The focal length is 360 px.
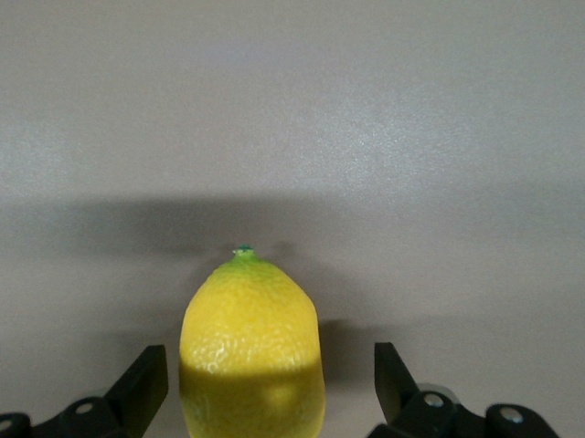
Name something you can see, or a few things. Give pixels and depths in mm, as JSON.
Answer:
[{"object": "lemon", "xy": [251, 352], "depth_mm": 124}]

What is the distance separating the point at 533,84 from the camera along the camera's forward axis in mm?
167

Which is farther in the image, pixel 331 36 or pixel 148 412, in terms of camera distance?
pixel 331 36

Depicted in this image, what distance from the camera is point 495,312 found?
17.8 centimetres

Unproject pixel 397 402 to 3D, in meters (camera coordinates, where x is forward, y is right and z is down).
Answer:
(0.117, 0.034, 0.061)

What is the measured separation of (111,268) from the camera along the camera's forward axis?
0.174 m

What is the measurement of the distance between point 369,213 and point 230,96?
0.285 feet

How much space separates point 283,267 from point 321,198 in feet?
0.127

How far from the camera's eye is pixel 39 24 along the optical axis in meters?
0.162

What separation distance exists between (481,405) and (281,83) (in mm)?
193

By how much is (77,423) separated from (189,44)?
15.4cm

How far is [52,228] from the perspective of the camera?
17.2cm

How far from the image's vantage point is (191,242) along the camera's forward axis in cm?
17.3

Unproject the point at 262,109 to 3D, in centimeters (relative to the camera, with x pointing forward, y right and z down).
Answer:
(16.7, -1.5, -5.2)

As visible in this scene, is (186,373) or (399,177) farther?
(399,177)

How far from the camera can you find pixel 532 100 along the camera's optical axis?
167mm

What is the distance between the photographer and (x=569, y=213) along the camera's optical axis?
0.568 feet
